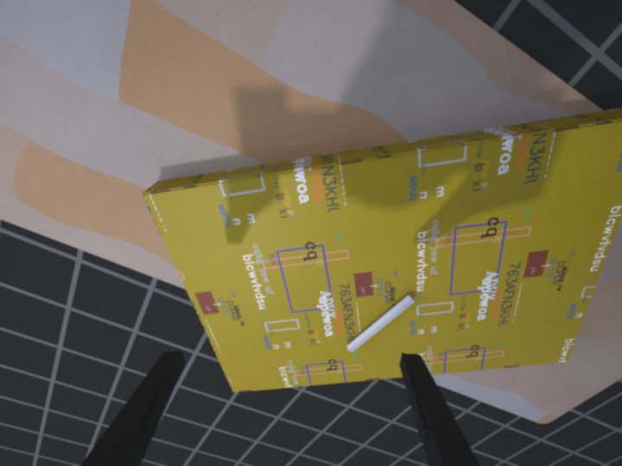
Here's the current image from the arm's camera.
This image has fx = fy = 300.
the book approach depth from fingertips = 5.7 cm
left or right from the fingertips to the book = Right
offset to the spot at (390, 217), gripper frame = 4.9 cm to the right, 3.8 cm up and 5.7 cm forward
